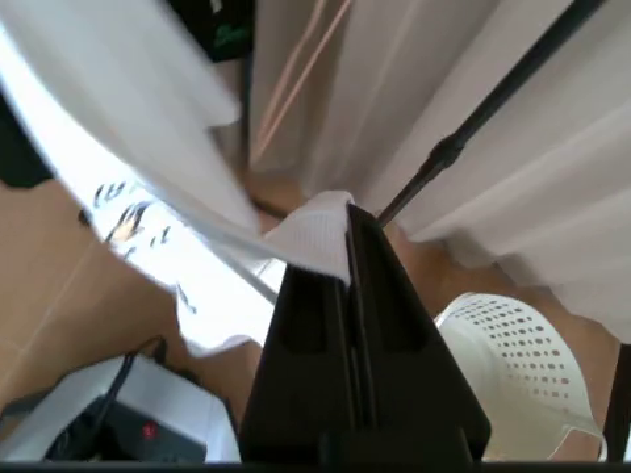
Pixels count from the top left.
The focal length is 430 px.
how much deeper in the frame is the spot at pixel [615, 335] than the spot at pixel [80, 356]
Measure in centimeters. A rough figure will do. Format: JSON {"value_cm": 24}
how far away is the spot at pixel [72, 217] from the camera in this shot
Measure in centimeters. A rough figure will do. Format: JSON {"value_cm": 130}
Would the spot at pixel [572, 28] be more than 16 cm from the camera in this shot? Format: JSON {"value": true}
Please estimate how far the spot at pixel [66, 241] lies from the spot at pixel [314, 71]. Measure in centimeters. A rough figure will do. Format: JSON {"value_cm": 91}
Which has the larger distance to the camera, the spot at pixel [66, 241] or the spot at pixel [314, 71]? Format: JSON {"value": "spot at pixel [66, 241]"}
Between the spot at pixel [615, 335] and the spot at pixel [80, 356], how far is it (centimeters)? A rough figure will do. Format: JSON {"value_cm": 167}
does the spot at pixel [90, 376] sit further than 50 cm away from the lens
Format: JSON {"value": true}
